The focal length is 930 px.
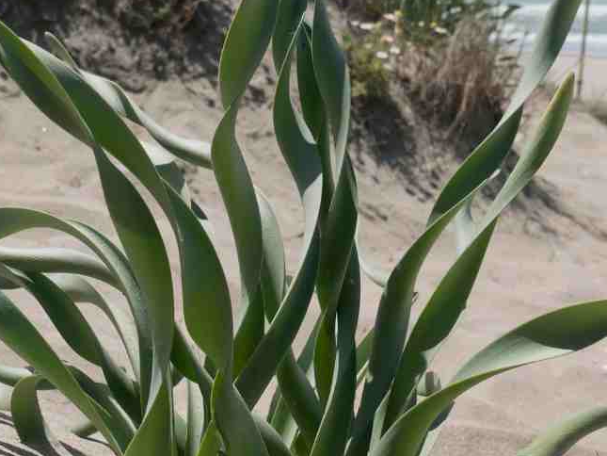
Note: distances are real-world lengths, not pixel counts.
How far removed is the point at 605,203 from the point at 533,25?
859 inches

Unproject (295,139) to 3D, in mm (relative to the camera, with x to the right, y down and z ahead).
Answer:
(-11, -123, 1305)

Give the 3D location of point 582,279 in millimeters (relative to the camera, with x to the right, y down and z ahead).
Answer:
(1239, 227, 4301)

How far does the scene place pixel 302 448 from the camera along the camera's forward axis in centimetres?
142

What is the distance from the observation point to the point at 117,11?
16.0 ft

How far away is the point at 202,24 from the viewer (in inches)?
199

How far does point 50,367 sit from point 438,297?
525 mm

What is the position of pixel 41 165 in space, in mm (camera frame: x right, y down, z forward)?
(-1143, -273, 4009)

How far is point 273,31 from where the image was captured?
47.3 inches

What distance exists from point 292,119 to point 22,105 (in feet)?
11.0

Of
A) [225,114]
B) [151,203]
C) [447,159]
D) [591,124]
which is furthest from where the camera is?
[591,124]

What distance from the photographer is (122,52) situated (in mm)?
4821

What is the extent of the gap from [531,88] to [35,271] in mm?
751

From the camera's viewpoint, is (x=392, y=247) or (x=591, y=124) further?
(x=591, y=124)

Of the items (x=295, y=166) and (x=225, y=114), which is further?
(x=295, y=166)

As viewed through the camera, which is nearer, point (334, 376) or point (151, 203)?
point (334, 376)

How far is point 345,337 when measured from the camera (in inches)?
50.4

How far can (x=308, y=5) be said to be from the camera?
1.35m

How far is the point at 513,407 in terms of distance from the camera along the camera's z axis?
2625 mm

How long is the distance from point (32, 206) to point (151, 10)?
187 centimetres

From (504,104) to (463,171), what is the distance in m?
4.37

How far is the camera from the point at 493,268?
4.27 meters

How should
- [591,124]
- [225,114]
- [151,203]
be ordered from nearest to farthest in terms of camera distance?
[225,114], [151,203], [591,124]
